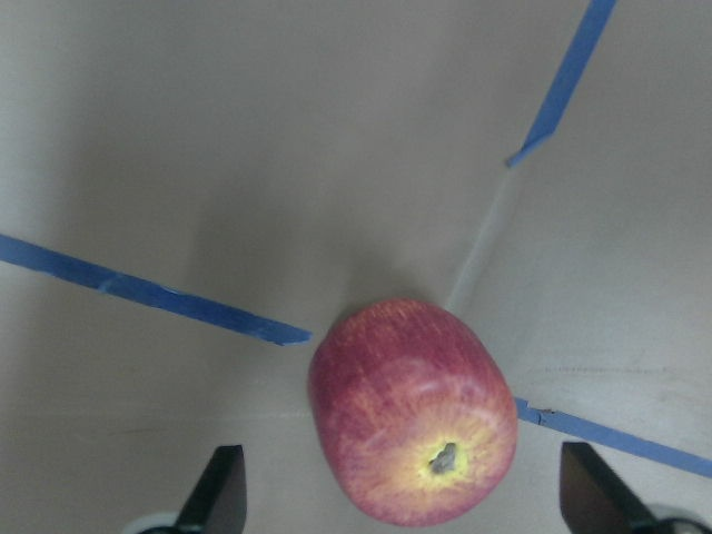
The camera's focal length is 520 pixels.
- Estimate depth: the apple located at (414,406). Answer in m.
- 0.169 m
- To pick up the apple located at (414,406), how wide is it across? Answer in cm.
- 6.9 cm
